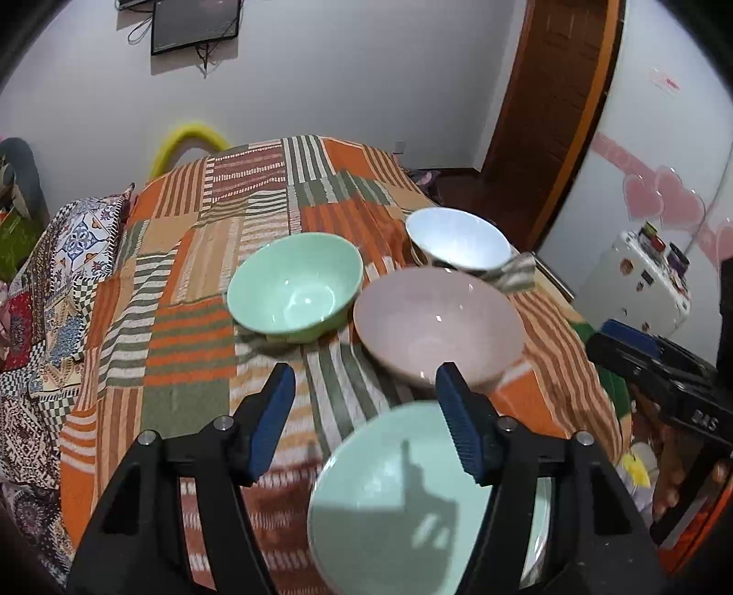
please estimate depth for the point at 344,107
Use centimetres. 130.6 centimetres
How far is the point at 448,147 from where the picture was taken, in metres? 1.885 metres
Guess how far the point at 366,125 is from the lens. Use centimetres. 145.8 centimetres
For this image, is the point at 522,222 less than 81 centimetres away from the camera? no
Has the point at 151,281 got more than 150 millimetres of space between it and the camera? yes
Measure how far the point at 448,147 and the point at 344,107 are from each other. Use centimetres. 95.2 centimetres
